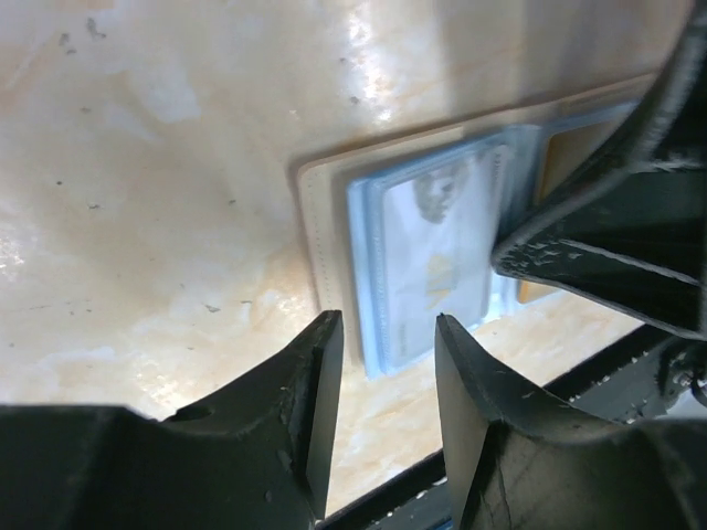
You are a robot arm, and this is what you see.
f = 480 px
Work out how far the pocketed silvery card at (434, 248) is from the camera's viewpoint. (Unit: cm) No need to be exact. About 18 centimetres.
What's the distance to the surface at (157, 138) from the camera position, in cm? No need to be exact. About 13 centimetres.
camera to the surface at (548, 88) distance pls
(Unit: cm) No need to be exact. About 17 centimetres.
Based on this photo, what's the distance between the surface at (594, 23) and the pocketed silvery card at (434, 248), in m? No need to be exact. About 0.10 metres.
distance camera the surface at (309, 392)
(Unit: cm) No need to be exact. About 9 centimetres.
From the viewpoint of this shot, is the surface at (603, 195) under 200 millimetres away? Yes.
